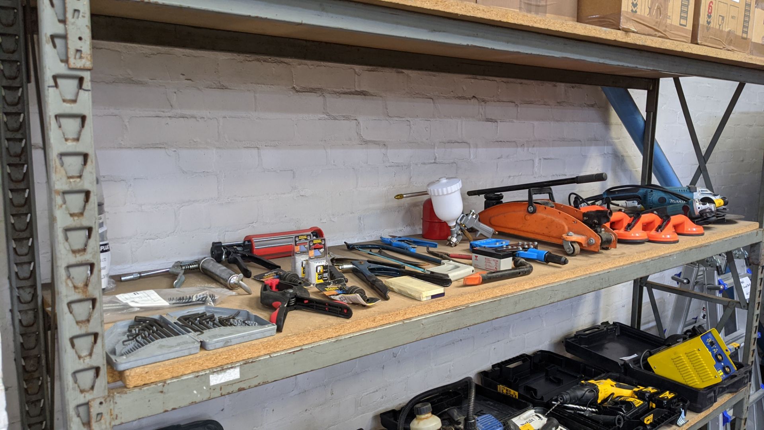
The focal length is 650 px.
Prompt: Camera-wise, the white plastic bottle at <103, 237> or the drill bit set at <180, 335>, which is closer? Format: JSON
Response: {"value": "drill bit set"}

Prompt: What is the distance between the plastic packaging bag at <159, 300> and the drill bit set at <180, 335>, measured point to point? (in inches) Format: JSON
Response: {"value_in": 6.5}

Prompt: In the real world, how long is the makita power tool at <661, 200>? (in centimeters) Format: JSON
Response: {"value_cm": 46.0}

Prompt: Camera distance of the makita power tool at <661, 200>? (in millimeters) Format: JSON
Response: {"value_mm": 1911}

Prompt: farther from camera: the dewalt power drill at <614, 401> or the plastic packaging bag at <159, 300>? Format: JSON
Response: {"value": "dewalt power drill"}

